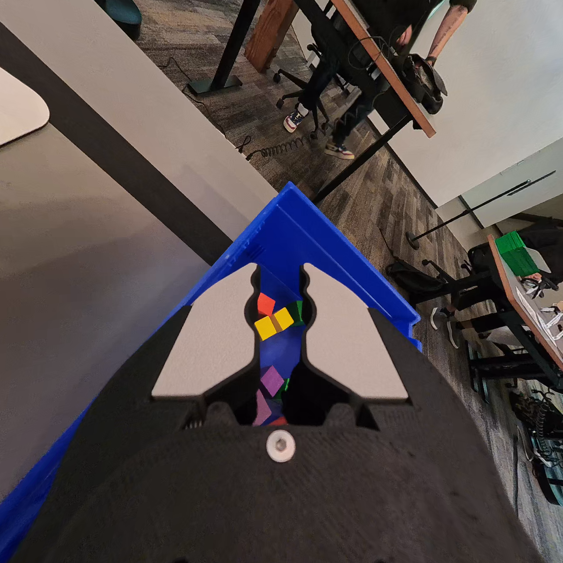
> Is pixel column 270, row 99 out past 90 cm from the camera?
Yes.
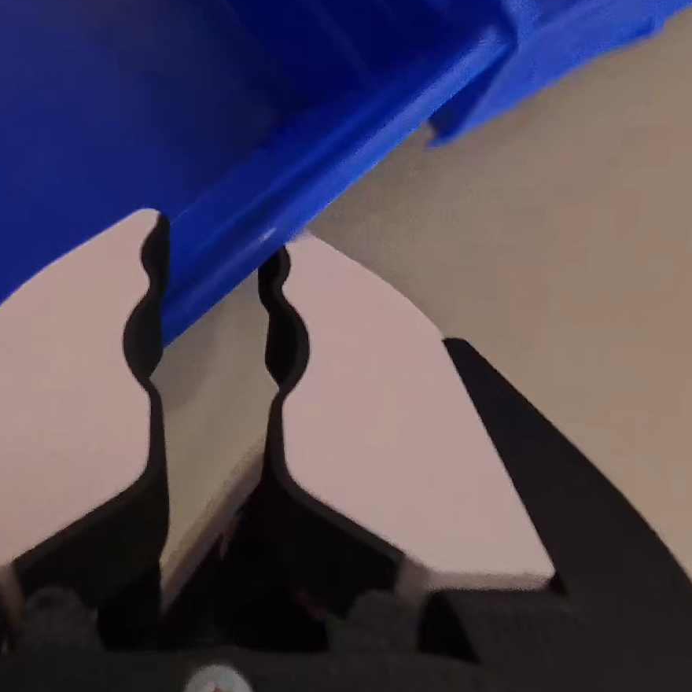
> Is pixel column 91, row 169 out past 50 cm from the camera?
No.
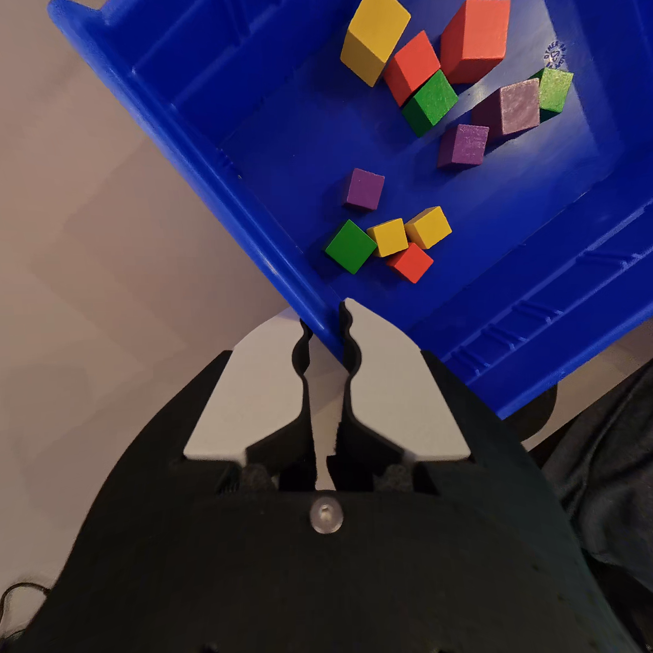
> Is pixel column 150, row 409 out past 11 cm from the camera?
Yes.
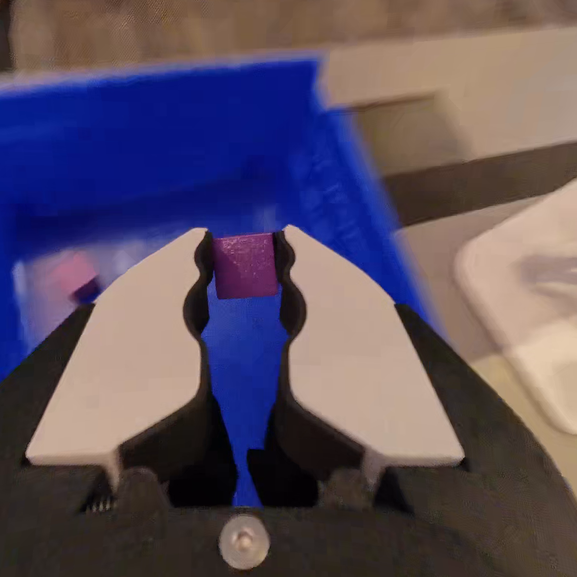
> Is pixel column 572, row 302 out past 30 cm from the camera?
Yes.
